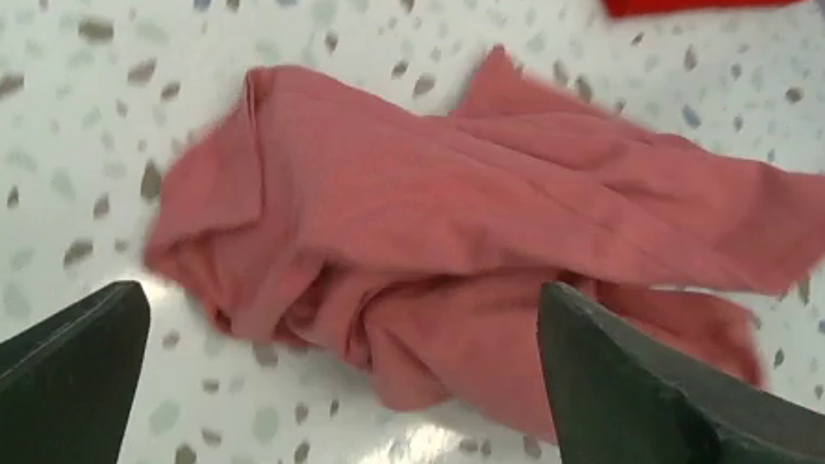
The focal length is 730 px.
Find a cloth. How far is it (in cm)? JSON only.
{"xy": [353, 225], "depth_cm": 38.1}
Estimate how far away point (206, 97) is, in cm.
46.4
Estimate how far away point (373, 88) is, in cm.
50.5
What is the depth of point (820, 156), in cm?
63.3
